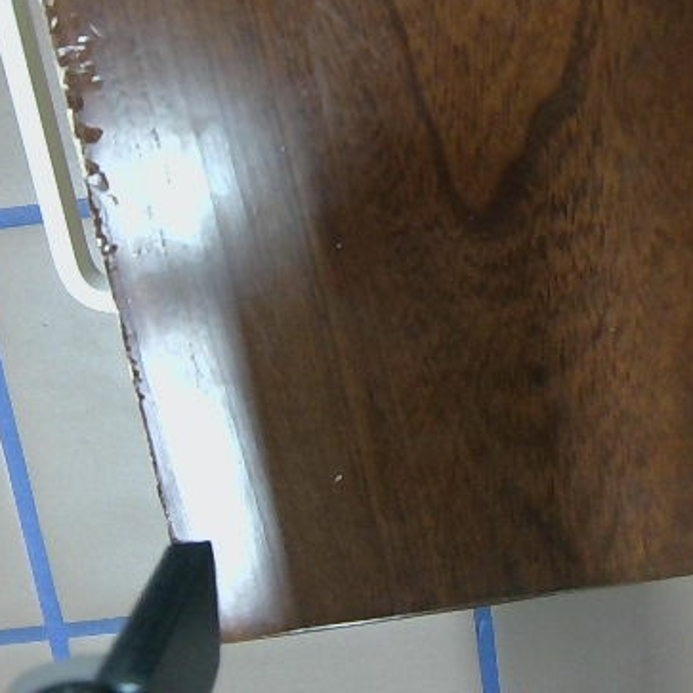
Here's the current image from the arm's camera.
1. How much left-right adjustment before the fingers are lined up with the whitish handle at pixel (27, 62)?
From here, 133 millimetres to the left.
2. I want to know how far the whitish handle at pixel (27, 62) is from the camera.
Approximately 276 millimetres.
3. What vertical offset, in the gripper frame, lies between the whitish handle at pixel (27, 62) and the gripper's approach axis?
The whitish handle at pixel (27, 62) is 99 millimetres up.
